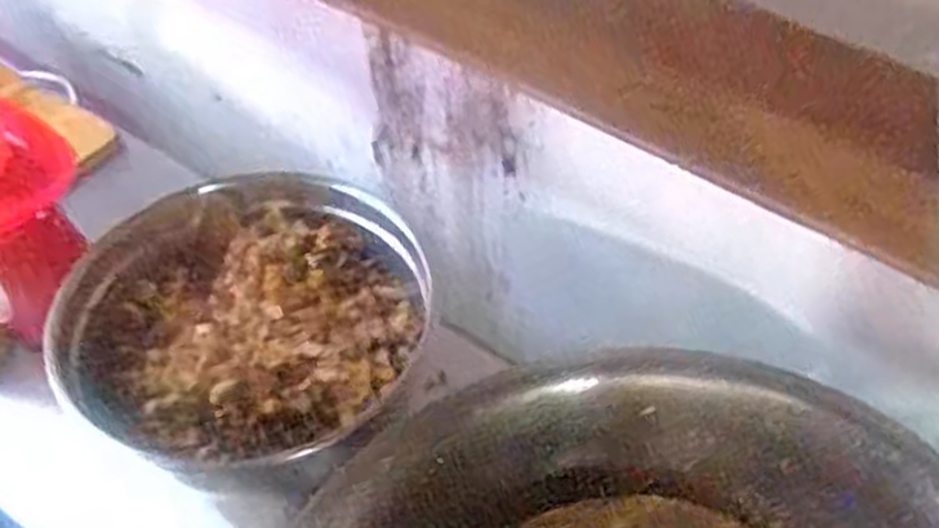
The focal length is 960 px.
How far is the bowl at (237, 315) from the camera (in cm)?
83.8
